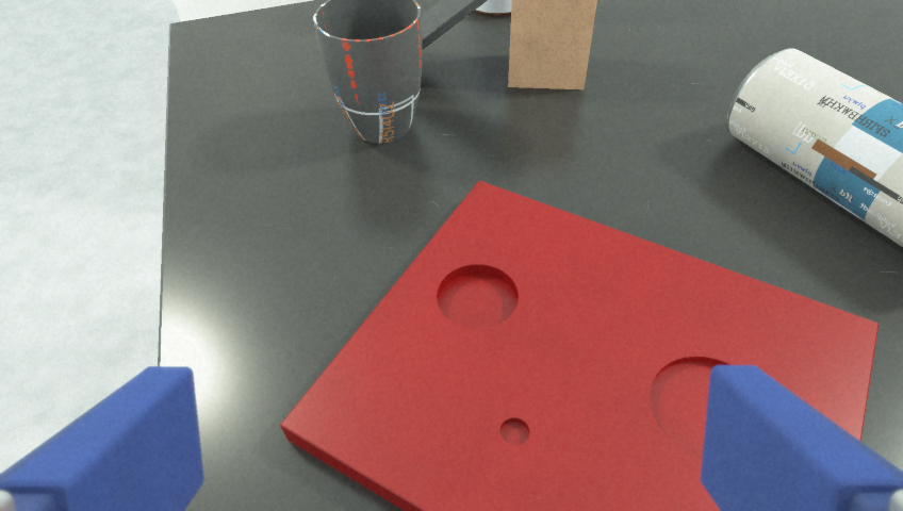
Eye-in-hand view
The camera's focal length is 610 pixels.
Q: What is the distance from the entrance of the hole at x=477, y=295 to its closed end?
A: 0.6 cm
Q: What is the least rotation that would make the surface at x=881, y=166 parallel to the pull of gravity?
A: 31 degrees
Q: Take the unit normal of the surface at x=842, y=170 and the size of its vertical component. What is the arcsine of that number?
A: 8 degrees
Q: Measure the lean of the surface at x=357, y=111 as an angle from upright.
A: 11 degrees
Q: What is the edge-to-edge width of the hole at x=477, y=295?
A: 3.6 cm
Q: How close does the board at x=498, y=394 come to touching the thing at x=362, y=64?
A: 6.5 cm
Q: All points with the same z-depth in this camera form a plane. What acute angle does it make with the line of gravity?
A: 48 degrees
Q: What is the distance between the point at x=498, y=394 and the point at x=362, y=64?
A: 18.2 cm
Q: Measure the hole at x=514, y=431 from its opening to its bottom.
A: 0.3 cm
